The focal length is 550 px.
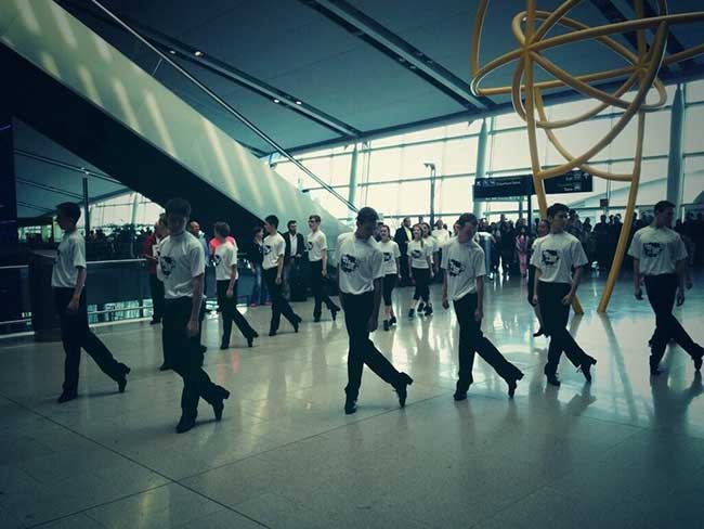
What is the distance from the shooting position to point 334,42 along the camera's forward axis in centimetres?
2212

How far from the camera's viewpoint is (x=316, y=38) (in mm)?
21797

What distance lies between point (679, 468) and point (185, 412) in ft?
11.8

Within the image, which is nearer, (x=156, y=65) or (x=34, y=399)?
(x=34, y=399)

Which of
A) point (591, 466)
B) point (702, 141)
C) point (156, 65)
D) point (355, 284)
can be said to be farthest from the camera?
point (702, 141)

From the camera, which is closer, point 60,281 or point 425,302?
point 60,281

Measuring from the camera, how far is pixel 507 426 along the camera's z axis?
444cm

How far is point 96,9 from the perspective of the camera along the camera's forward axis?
12.8 m

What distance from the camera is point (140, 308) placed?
36.1 feet

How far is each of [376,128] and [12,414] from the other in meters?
28.5

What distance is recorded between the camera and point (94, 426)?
15.2 feet

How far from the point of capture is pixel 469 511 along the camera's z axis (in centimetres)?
300

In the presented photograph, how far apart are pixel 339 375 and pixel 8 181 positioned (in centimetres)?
734

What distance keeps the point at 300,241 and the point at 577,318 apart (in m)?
6.29

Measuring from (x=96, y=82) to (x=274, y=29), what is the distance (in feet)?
45.3

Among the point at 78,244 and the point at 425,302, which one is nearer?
the point at 78,244

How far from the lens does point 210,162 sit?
429 inches

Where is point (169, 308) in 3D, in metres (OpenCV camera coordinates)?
(-1.49, 0.36, 4.49)

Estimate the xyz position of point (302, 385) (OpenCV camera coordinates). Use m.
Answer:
(-0.53, 1.30, 5.93)

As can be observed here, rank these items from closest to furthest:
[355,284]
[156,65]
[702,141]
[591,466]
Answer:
1. [591,466]
2. [355,284]
3. [156,65]
4. [702,141]

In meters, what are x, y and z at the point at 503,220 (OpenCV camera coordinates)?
(5.98, -1.74, 21.84)

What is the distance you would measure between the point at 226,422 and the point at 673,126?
22.7 meters

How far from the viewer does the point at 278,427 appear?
453 centimetres
